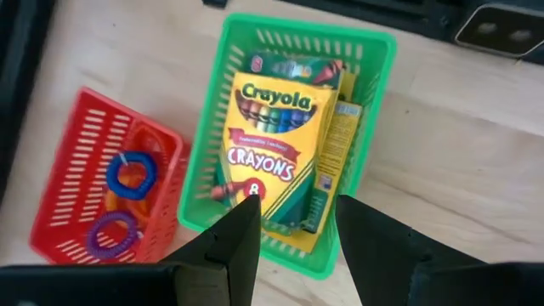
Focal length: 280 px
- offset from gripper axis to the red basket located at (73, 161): left: 19 centimeters and down: 3 centimeters
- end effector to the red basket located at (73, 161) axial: 13 centimeters
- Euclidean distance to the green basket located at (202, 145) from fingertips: 10 centimeters
